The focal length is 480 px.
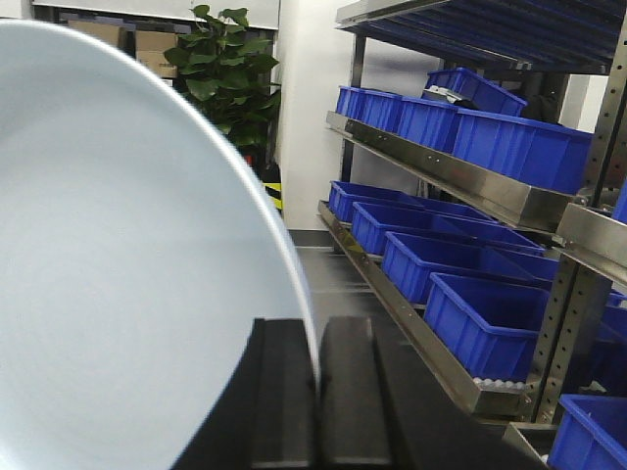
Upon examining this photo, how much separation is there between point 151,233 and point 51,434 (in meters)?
0.090

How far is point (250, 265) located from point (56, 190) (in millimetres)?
78

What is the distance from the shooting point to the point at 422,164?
1626 mm

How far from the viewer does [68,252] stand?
0.550 feet

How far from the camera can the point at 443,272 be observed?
1780 millimetres

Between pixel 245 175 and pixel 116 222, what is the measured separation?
7.2 cm

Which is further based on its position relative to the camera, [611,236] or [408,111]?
[408,111]

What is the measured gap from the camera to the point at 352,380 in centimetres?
9.0

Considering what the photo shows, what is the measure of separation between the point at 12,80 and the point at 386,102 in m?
2.035

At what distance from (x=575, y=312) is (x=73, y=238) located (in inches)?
48.02

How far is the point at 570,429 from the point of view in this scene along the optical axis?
3.556 ft

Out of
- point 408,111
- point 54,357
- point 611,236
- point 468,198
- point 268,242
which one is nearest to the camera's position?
point 268,242

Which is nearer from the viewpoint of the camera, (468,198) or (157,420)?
(157,420)

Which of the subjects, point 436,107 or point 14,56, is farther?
point 436,107

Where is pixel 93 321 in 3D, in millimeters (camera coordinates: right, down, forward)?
(-75, 35, 167)

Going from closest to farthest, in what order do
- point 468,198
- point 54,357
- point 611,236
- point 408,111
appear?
point 54,357
point 611,236
point 468,198
point 408,111

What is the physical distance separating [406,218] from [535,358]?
1.221 metres

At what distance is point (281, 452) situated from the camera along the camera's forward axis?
7.1 cm

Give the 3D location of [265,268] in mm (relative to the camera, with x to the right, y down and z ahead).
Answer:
(-14, 14, 138)

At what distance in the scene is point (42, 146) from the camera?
0.166 metres

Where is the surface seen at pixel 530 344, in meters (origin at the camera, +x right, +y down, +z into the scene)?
(0.624, 0.360, 1.392)

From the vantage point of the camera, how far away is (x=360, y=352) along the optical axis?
9.8 centimetres

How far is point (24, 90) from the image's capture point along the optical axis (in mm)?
155
